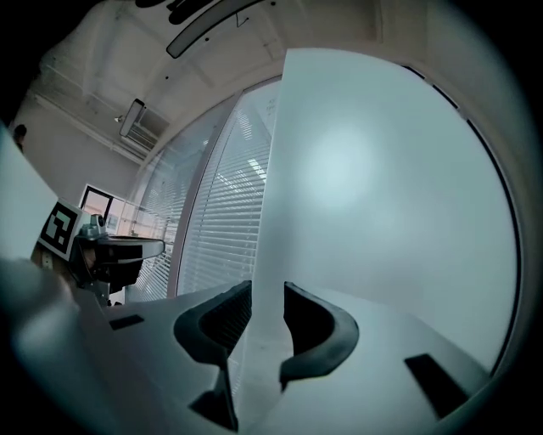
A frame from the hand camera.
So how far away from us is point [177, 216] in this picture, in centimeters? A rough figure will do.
Around 55 cm.
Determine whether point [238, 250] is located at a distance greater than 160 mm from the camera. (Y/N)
Y.
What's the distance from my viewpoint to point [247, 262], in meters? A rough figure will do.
Around 0.35 m.
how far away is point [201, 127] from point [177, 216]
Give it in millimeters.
Around 796 mm.
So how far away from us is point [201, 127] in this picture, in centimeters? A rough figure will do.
Around 83 cm.
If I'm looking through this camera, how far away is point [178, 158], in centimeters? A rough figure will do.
Around 81 cm.
